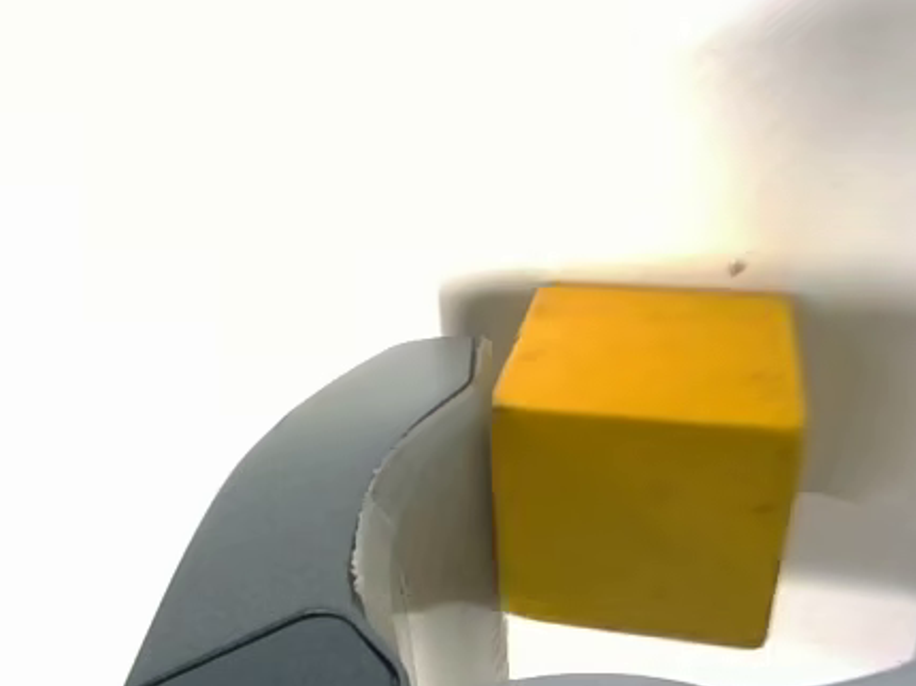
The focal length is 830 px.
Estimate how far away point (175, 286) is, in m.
0.151
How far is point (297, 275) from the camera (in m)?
0.144
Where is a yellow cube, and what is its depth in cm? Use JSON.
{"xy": [646, 403], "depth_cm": 10.3}
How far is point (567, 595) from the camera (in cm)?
11.8
